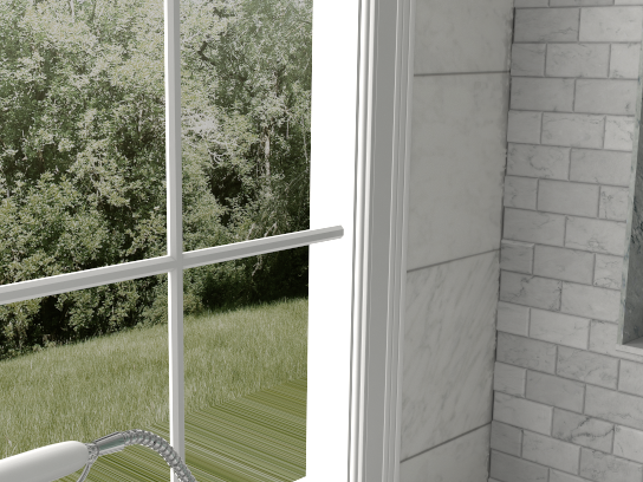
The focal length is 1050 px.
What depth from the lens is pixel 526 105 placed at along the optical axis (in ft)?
7.10

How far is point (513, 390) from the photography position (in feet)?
7.45

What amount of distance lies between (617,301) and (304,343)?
7.66 metres

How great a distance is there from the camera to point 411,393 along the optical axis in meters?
2.08

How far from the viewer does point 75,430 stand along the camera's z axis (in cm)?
781

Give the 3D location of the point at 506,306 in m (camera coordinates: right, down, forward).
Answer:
(0.39, 0.14, 2.25)

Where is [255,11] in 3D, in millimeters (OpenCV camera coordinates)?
(-543, -1888, 8639)

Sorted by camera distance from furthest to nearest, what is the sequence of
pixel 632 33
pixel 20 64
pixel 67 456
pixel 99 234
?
1. pixel 99 234
2. pixel 20 64
3. pixel 632 33
4. pixel 67 456

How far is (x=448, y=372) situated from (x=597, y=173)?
0.49m

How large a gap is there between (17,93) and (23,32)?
418mm

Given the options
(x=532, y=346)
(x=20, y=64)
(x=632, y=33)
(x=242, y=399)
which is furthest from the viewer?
(x=242, y=399)

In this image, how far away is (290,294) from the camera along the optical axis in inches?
371

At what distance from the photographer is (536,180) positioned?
85.5 inches

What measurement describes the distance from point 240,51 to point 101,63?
1.41 meters

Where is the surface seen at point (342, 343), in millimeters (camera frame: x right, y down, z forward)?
(37, 188, 1937)

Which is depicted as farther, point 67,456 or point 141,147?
point 141,147

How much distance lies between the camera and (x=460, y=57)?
2044 mm

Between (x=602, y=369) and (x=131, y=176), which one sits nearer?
(x=602, y=369)

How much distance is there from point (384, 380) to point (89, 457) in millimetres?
827

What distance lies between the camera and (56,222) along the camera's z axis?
24.4ft

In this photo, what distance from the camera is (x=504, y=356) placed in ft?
7.46

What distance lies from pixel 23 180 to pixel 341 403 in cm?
568

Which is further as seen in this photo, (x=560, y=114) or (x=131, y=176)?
(x=131, y=176)
